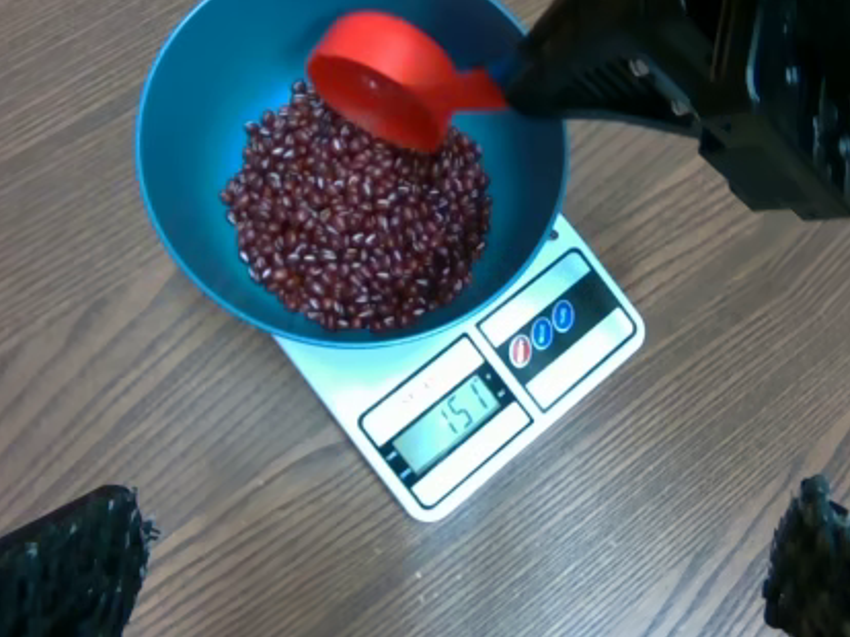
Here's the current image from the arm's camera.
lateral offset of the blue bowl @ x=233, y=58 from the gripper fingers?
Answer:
10.4 centimetres left
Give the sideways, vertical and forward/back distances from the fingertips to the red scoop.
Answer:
3.3 centimetres left, 3.4 centimetres up, 19.6 centimetres forward
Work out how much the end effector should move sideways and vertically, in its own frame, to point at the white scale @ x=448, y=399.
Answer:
1.0 centimetres left, 11.7 centimetres down
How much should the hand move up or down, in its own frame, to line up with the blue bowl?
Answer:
3.5 centimetres up
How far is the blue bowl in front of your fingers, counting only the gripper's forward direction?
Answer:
About 23.4 centimetres
